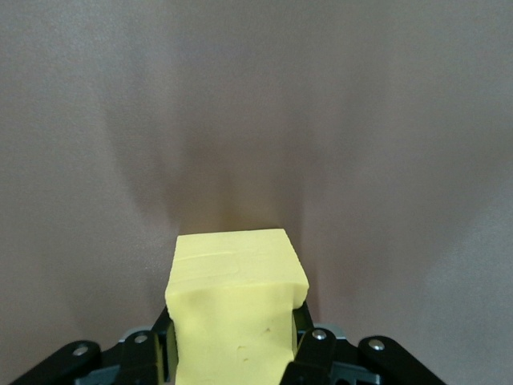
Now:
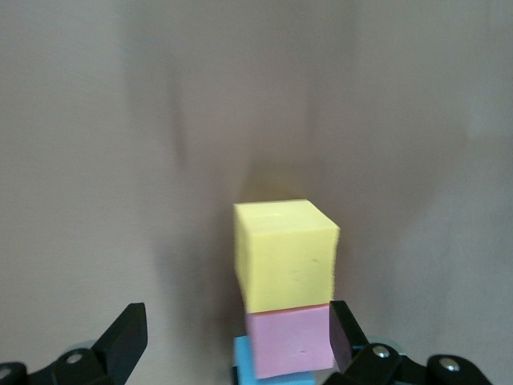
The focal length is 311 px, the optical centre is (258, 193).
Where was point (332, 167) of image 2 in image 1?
[322, 183]
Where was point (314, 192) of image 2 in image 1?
[297, 218]
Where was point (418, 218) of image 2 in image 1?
[449, 251]
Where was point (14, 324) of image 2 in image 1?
out of view
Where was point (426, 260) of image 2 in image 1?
[462, 306]
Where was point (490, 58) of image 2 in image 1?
out of view
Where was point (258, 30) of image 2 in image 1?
out of view
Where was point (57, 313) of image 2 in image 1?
out of view
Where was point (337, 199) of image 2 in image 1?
[332, 227]
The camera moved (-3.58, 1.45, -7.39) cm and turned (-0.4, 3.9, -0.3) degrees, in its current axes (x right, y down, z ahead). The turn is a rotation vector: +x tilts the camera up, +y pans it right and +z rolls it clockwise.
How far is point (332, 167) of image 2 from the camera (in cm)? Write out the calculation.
Match in image 1: (322, 183)
Lens distortion: small
With the camera's turn undone = (322, 183) rotated by (0.4, -3.9, 0.3) degrees = (300, 181)
Shift in x = 300 - 332 = -32 px
Pixels from centre = 300 - 258 = 42 px
Depth = (focal length * move right - pixels from centre * move ahead) / shift = (311 * (-3.58) - 42 * (-7.39)) / (-32) = (-1113.38 - (-310.38)) / (-32) = -803 / (-32) = 25.1 cm
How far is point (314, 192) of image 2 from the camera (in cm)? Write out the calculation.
Match in image 1: (297, 218)
Lens distortion: small
With the camera's turn undone = (297, 218) rotated by (0.4, -3.9, 0.3) degrees = (276, 216)
Shift in x = 276 - 314 = -38 px
Pixels from centre = 276 - 258 = 18 px
Depth = (focal length * move right - pixels from centre * move ahead) / shift = (311 * (-3.58) - 18 * (-7.39)) / (-38) = (-1113.38 - (-133.02)) / (-38) = -980.36 / (-38) = 25.8 cm
